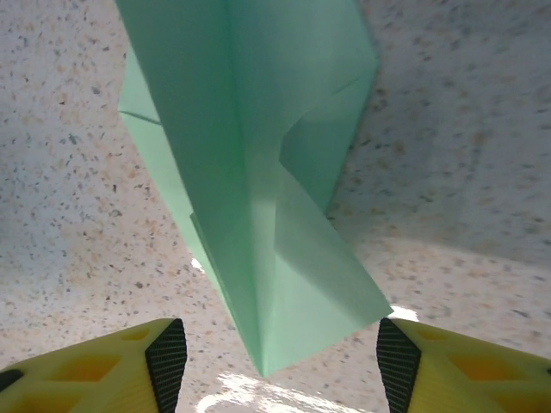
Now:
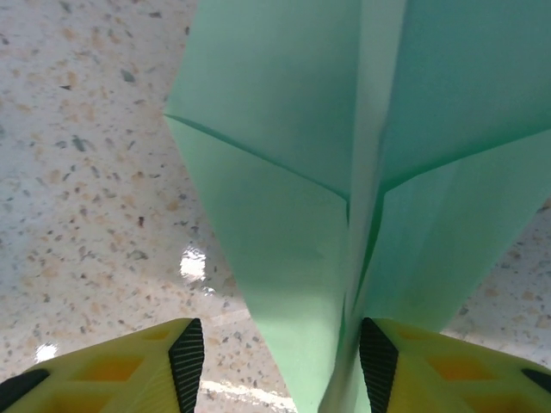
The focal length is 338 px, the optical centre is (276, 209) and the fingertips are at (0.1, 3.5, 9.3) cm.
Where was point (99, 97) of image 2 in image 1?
[81, 106]
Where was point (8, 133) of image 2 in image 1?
[32, 138]
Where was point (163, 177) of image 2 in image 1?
[123, 155]
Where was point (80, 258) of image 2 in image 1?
[81, 220]
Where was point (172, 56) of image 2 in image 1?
[118, 72]
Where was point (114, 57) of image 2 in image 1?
[86, 79]
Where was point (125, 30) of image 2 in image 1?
[90, 61]
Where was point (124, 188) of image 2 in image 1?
[102, 166]
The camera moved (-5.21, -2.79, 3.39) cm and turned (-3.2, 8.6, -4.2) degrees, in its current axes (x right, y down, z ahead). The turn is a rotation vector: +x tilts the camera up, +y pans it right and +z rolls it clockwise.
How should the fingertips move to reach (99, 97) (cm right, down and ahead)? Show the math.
Match in image 1: (81, 106)
Lens distortion: small
Without the rotation = (81, 106) rotated by (3.2, -8.6, 4.2) degrees = (11, 55)
Parallax in x = 11 - 99 = -88 px
Pixels from centre = 11 - 276 = -265 px
Depth = (focal length · move right - pixels from centre · move ahead) / parallax = (338 · (-5.21) - (-265) · 3.39) / (-88) = (-1760.98 - (-898.35)) / (-88) = -862.63 / (-88) = 9.8 cm
Right of the camera = (x - centre x) · depth / focal length = (99 - 276) · 9.8 / 338 = -5.1 cm
Down from the camera = (y - centre y) · depth / focal length = (97 - 209) · 9.8 / 338 = -3.2 cm
Offset = (right, down, depth) - fingertips = (-5.1, -3.2, 9.8) - (0.1, 3.5, 9.3) = (-5.2, -6.7, 0.5) cm
Between the fingers? no
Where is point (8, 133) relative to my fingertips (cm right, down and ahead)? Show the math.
Match in image 1: (32, 138)
Lens distortion: small
Without the rotation = (32, 138) rotated by (3.2, -8.6, 4.2) degrees = (-52, 84)
Parallax in x = -52 - 8 = -60 px
Pixels from centre = -52 - 276 = -328 px
Depth = (focal length · move right - pixels from centre · move ahead) / parallax = (338 · (-5.21) - (-328) · 3.39) / (-60) = (-1760.98 - (-1111.92)) / (-60) = -649.06 / (-60) = 10.8 cm
Right of the camera ≈ -8.7 cm
Down from the camera ≈ -2.5 cm
Offset = (right, down, depth) - fingertips = (-8.7, -2.5, 10.8) - (0.1, 3.5, 9.3) = (-8.8, -6.0, 1.5) cm
Between the fingers? no
